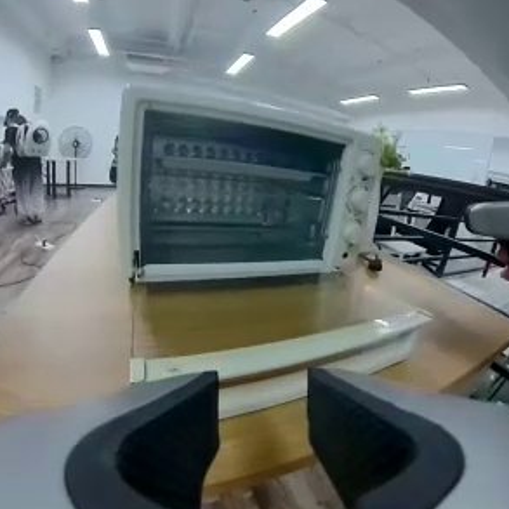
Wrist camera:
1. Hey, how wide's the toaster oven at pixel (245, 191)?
I'd say 25.2 cm.
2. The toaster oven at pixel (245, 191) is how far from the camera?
About 40.1 cm from the camera.
